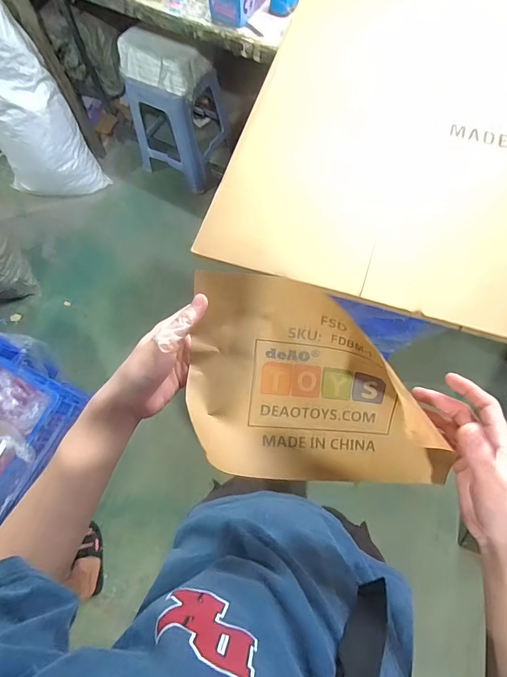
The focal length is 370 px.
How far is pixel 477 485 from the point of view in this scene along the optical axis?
310 mm

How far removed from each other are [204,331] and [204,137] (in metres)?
1.688

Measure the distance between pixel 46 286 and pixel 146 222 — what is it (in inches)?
21.56

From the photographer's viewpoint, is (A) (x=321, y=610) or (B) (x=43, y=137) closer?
(A) (x=321, y=610)

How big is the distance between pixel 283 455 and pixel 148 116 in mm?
1986

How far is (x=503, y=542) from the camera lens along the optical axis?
31.9 cm

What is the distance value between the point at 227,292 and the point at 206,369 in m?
0.083

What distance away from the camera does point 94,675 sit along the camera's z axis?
0.212 meters

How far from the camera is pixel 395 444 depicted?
0.404 metres

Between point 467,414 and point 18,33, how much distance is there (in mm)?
1851

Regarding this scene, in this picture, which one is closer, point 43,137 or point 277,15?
point 277,15

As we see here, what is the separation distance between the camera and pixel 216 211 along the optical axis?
77.7cm

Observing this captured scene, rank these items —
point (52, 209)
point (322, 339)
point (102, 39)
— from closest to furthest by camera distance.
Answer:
1. point (322, 339)
2. point (102, 39)
3. point (52, 209)

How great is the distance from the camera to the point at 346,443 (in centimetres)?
40.1

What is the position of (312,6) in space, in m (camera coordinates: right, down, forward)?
(0.167, -0.936, 1.042)

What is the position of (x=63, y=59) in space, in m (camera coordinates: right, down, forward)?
(-0.773, -1.137, 1.505)

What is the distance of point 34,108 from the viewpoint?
58.49 inches

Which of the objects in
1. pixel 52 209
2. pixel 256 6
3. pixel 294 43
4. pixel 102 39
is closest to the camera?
pixel 294 43

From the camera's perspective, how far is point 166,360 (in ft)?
1.099

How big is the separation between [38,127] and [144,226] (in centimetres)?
55.8

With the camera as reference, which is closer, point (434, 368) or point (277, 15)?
point (277, 15)

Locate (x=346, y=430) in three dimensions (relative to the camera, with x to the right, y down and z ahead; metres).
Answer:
(0.102, 0.100, 0.402)

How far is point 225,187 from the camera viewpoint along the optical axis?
2.605 ft
